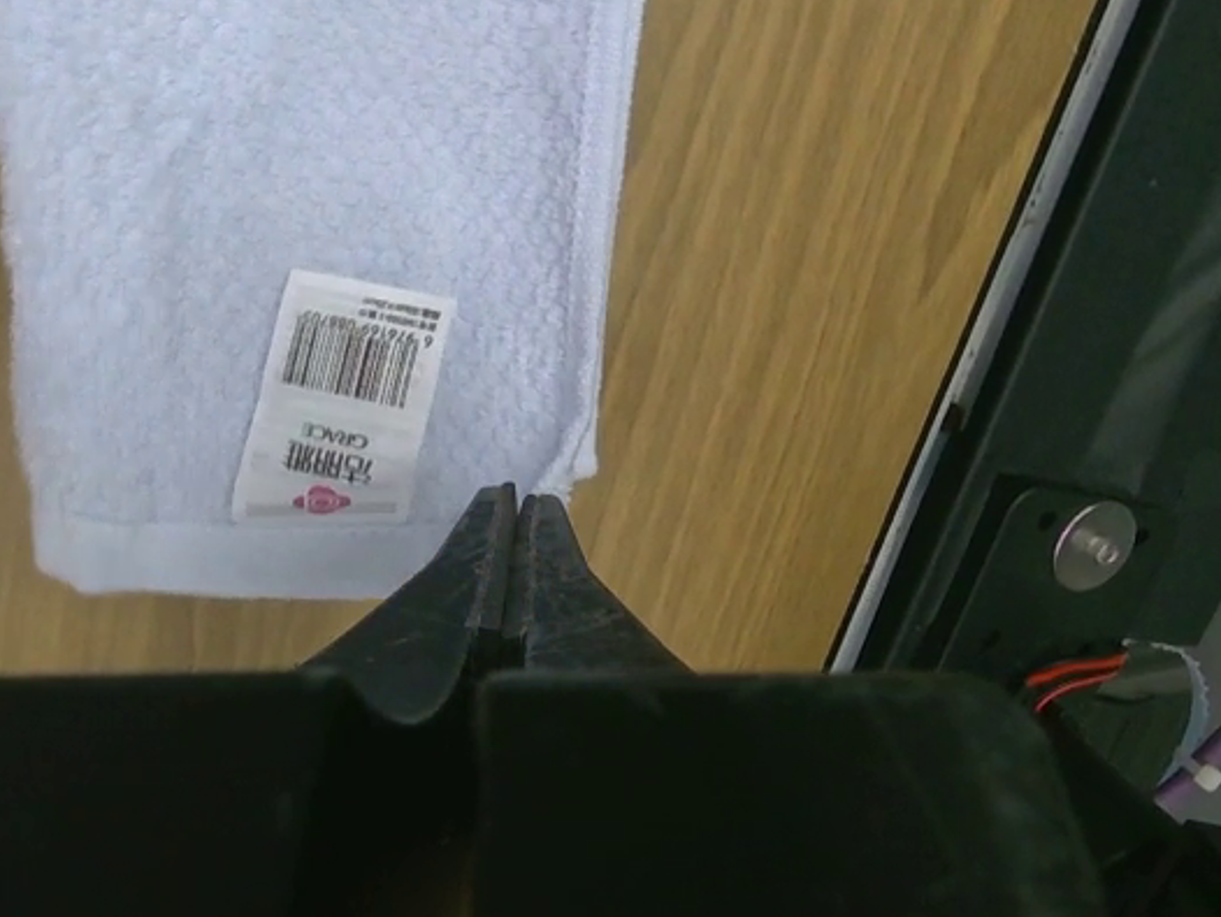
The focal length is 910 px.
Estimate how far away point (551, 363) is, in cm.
18.3
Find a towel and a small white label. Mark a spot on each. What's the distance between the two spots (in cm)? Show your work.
Towel: pixel (268, 59), depth ≈ 16.6 cm
Small white label: pixel (342, 416), depth ≈ 18.3 cm
Gap in the image plane ≈ 6.7 cm
Depth gap = 18.3 - 16.6 = 1.7 cm
Straight-line distance = sqrt(gap in the image plane^2 + depth gap^2) = sqrt(6.7^2 + 1.7^2) = 6.9 cm
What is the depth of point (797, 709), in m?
0.033
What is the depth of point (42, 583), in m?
0.191
